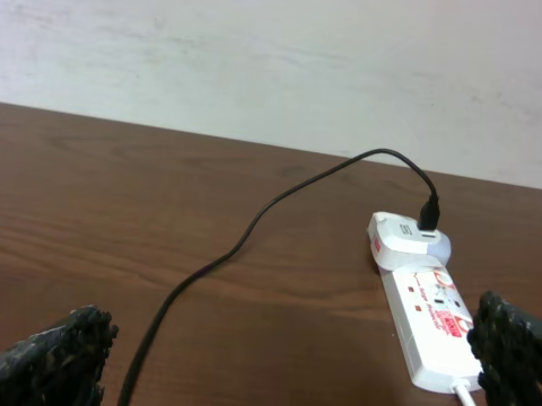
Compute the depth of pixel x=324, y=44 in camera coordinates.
About 54.0 centimeters.
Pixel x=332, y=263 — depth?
Close to 38.8 centimeters.
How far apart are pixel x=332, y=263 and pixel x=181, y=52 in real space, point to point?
Roughly 39.7 centimeters in a straight line.
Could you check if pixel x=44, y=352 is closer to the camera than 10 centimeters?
yes
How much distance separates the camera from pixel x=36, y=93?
The depth is 61.0 centimeters.
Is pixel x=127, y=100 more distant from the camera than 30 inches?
no
